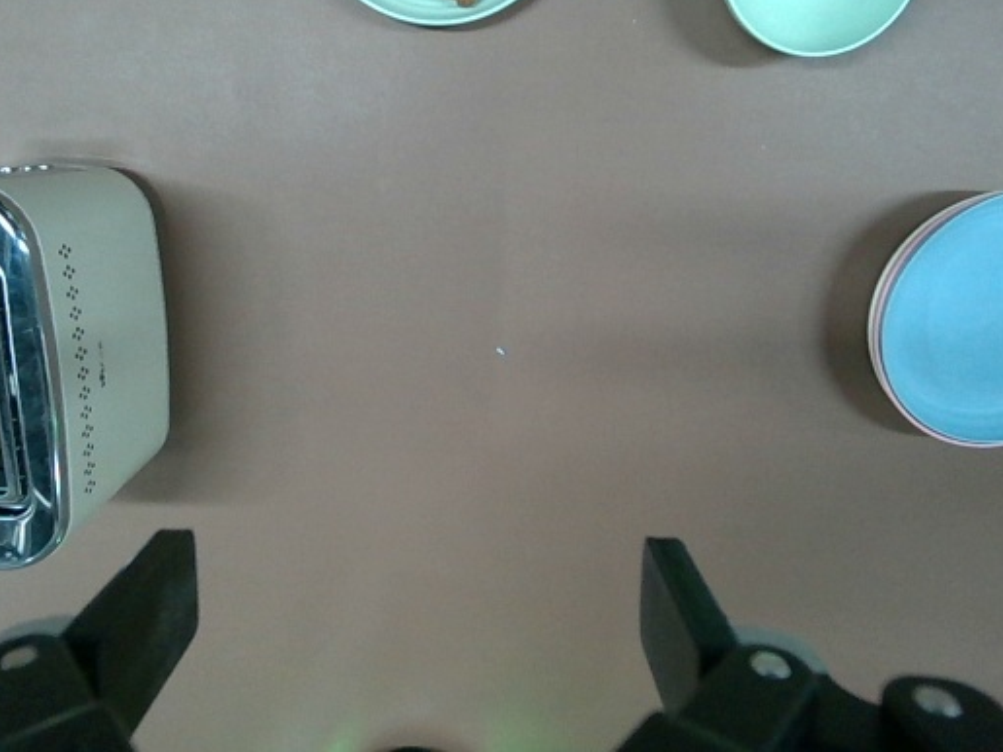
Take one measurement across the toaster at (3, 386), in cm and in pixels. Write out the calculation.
Physical size ≈ 25.9 cm
Opposite edges: (3, 166), (3, 567)
Apparent size = 567 − 166 = 401 px
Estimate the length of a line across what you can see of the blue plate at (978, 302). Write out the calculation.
Physical size ≈ 19.2 cm
Opposite edges: (977, 199), (977, 445)
Apparent size = 445 − 199 = 246 px
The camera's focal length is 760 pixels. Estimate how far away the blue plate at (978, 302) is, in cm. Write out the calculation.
Distance = focal length × physical size / apparent size = 760 × 19.2 / 246 = 59.3 cm
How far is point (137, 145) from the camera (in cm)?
59.0
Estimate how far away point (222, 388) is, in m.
0.629
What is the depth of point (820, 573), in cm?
64.3
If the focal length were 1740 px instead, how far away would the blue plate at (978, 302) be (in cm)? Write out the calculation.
Distance = focal length × physical size / apparent size = 1740 × 19.2 / 246 = 135.8 cm
